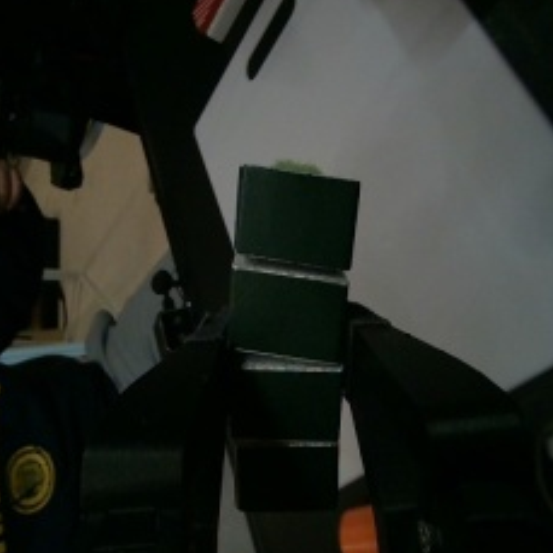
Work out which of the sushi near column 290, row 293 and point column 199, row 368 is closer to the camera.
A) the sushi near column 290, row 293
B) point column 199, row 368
B
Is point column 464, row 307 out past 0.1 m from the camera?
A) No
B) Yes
B
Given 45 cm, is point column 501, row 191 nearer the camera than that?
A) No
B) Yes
B
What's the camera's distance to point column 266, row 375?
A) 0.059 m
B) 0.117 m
B
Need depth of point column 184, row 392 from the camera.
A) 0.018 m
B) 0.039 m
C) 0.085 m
C
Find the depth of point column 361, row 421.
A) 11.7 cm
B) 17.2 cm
A
